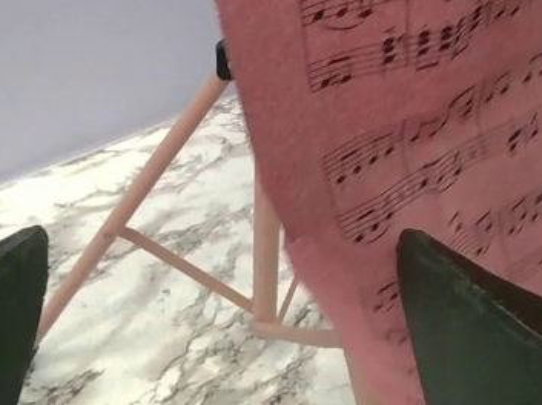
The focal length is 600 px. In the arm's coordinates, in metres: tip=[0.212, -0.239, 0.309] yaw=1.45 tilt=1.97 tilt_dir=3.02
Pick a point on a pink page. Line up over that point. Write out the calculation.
Pink page: at (389, 40)
Going straight down, the gripper lands at: (222, 243)
Error right in the image ≈ 0.037 m
Error up in the image ≈ 0.009 m
Image right, in the arm's axes = (cos(yaw), sin(yaw)) = (cos(1.45), sin(1.45)) = (0.121, 0.993)
Image up, in the arm's axes = (-sin(yaw), cos(yaw)) = (-0.993, 0.121)
Move = error right * image right + error up * image up = 0.037 * (0.121, 0.993) + 0.009 * (-0.993, 0.121) = (-0.004, 0.038) m
Goal = tip + move = (0.212, -0.239) + (-0.004, 0.038) = (0.208, -0.201) m
Distance to move = sqrt((-0.004)^2 + 0.038^2) = 0.038 m
Lined up before moving (within 0.02 m)? 0.038 >= 0.02, so no
